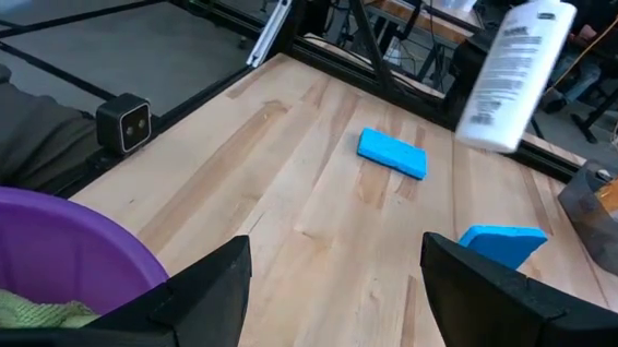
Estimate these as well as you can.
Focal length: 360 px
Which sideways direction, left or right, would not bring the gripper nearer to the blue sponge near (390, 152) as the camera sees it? left
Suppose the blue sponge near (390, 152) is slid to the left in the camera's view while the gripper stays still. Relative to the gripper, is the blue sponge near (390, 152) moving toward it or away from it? toward it
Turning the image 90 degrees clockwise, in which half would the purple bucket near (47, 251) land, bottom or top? top
